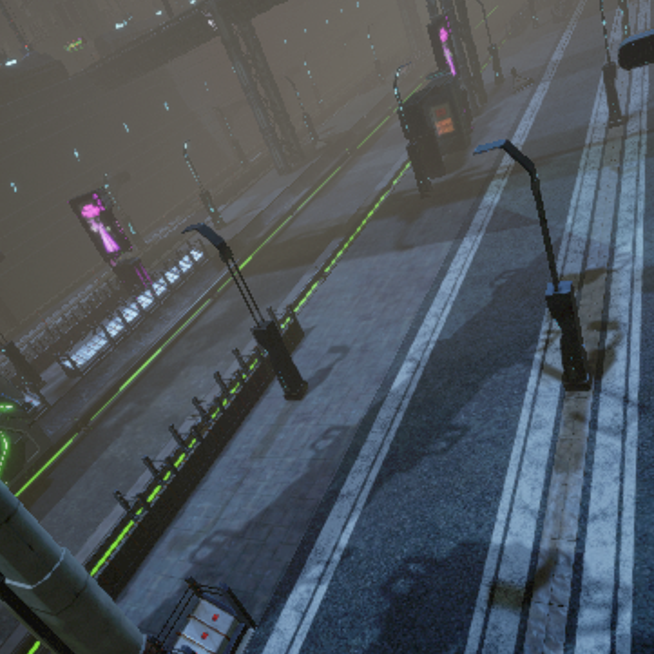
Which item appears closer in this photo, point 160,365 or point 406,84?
point 160,365

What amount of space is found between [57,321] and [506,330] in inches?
1093

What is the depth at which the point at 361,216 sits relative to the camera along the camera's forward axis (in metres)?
30.0

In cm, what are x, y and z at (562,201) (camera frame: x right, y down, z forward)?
(833, -440, 2146)

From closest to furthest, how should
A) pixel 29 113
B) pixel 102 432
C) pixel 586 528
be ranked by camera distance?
pixel 586 528 < pixel 102 432 < pixel 29 113

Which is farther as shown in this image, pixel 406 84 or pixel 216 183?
pixel 406 84

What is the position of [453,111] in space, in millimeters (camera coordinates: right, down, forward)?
(6359, -10900, 30587)

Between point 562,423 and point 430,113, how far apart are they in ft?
75.2

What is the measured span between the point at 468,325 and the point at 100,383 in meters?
16.5

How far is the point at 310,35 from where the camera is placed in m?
74.7

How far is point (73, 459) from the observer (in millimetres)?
21123

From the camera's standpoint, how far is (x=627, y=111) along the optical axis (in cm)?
2693

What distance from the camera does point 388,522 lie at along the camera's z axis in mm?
11658

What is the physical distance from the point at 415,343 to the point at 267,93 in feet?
105

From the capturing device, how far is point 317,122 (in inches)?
2298

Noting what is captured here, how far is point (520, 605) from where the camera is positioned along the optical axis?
926cm

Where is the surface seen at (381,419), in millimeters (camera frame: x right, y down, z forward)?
(1334, 2359, 14612)

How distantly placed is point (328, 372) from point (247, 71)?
1171 inches

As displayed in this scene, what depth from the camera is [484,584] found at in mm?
9767

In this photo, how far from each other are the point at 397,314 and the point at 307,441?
592cm

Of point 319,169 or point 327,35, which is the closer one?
point 319,169

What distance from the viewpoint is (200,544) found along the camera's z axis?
13091mm

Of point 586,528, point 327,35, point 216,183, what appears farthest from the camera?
point 327,35
